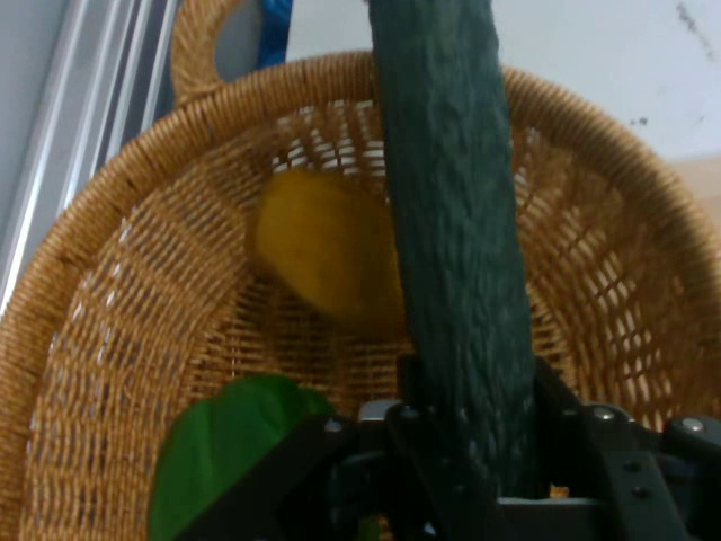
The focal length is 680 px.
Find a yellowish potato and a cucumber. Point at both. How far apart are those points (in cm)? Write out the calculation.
Yellowish potato: pixel (321, 255), depth ≈ 25.4 cm
Cucumber: pixel (456, 227), depth ≈ 14.4 cm
Gap in the image plane ≈ 3.5 cm
Depth gap = 25.4 - 14.4 = 11.0 cm
Distance = √(gap in the image plane² + depth gap²) = √(3.5² + 11.0²) = 11.5 cm
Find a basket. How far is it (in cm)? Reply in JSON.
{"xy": [100, 371], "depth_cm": 28.7}
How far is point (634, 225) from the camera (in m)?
0.235
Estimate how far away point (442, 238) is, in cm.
14.5
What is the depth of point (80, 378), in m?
0.281
